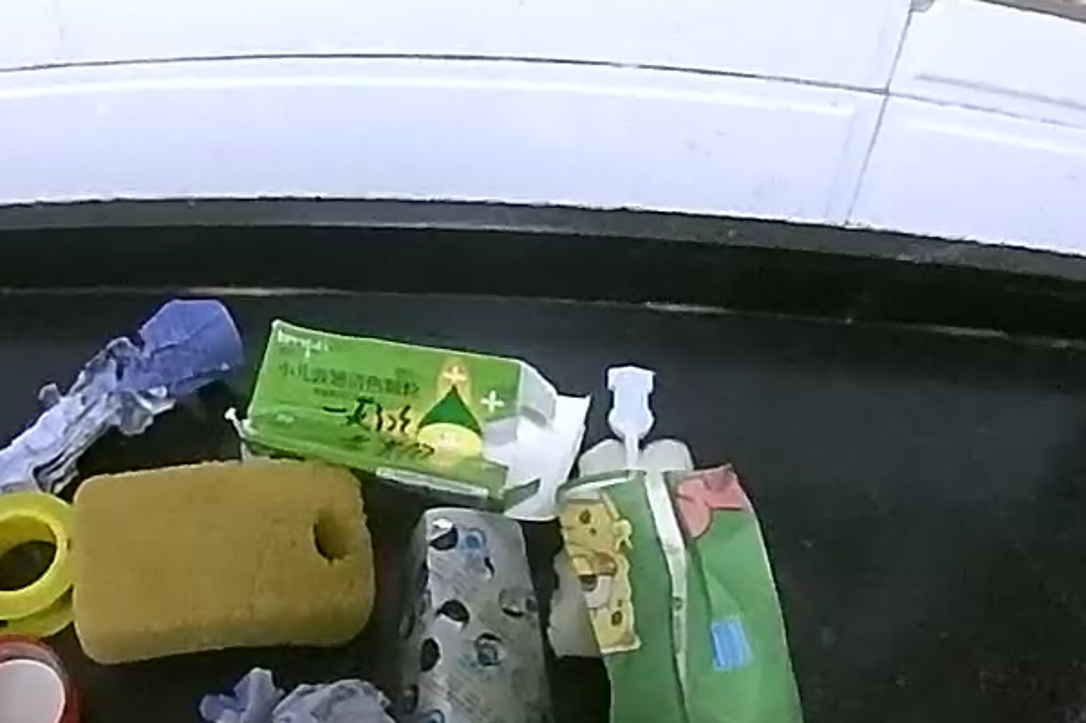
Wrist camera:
Does a tool sliding straight from the flat green spouted pouch to the twisted blue-grey wrapper at [121, 393] move toward the image's right edge? -> No.
If the image were rotated 180 degrees, which side of the flat green spouted pouch would the red-rimmed white lid be on, left or right? -> Right.
Compared with panning right, does panning the camera left carry less or more chance of the red-rimmed white lid blocking the middle of the view? -> More.
For a loop over y counting down from height-1 in top-left-origin pixel coordinates, which is reached first, the mustard-yellow sponge block at [223, 564] or the flat green spouted pouch? -> The flat green spouted pouch.
Which way would you flick the mustard-yellow sponge block at [223, 564], left or right from the camera's view, to widen its gap to the silver patterned foil wrapper at [476, 666]? -> Left.
